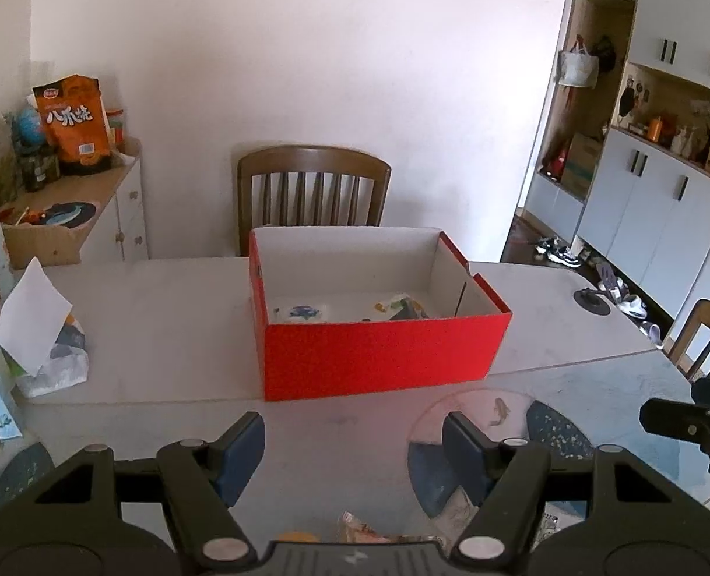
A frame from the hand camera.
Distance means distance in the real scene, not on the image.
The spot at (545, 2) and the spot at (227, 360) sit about 143.8 cm from each other.
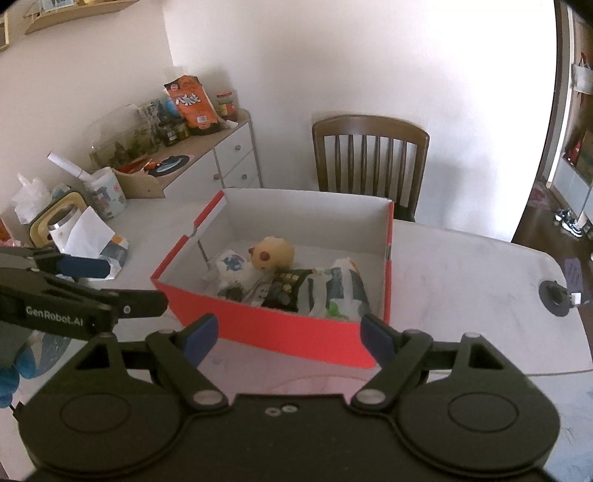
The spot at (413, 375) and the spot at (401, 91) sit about 105.9 cm from each other.
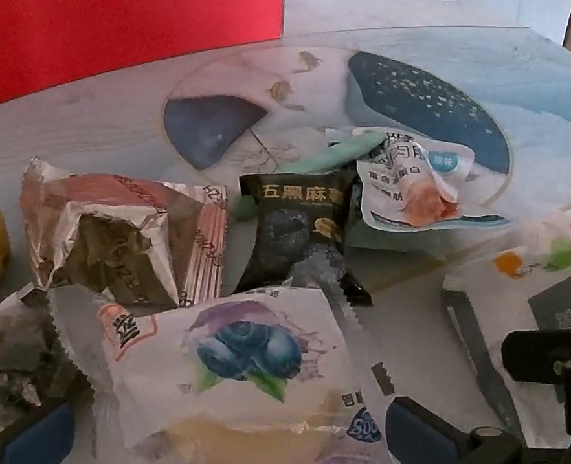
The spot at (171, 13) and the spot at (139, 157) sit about 15.9 cm from each other.
